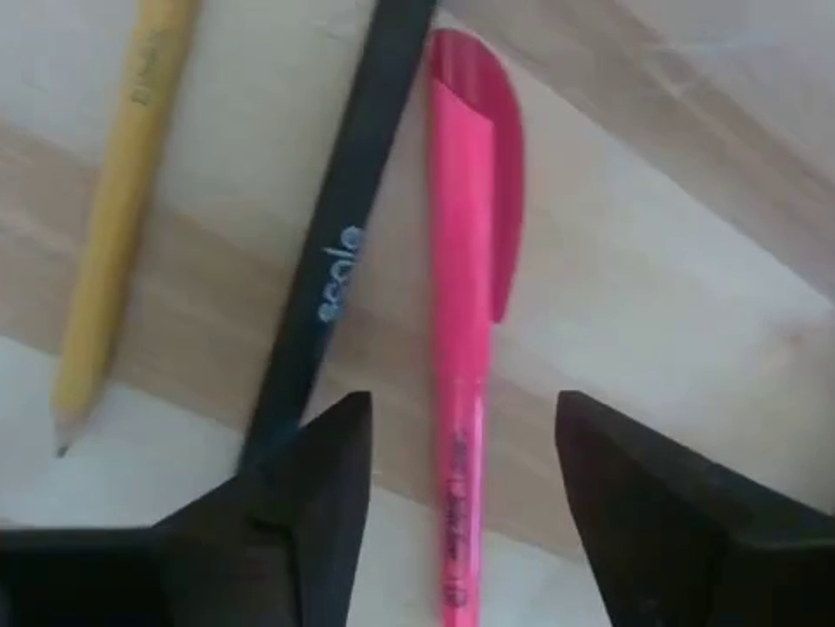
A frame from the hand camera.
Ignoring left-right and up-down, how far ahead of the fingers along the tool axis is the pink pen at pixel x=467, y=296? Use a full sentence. In the gripper's forward direction, the gap from the tips to the pink pen at pixel x=467, y=296 measures 0.7 cm.
